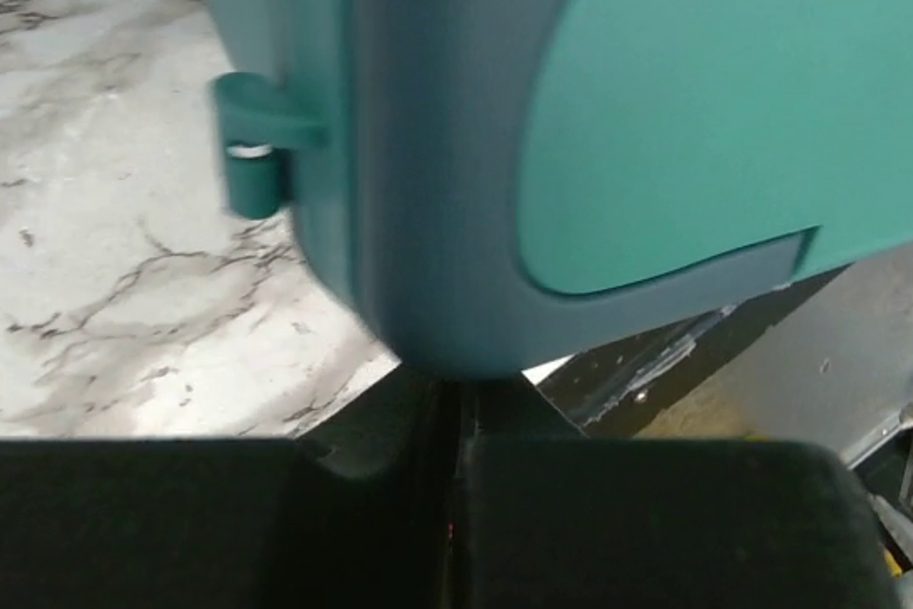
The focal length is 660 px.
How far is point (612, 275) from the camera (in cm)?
9.6
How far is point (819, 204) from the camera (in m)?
0.113
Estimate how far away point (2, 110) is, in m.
0.182
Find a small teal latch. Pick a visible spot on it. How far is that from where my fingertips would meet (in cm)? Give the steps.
Where the fingertips would meet: at (461, 324), depth ≈ 14.9 cm
Small teal latch: at (264, 128), depth ≈ 8.0 cm
Ahead = object depth - fingertip depth = 8.0 - 14.9 = -6.9 cm
Right of the fingertips ≈ -2.1 cm
Down from the fingertips ≈ -3.2 cm
Straight-line distance = √(ahead² + right² + down²) = √((-6.9)² + (-2.1)² + (-3.2)²) = 7.9 cm
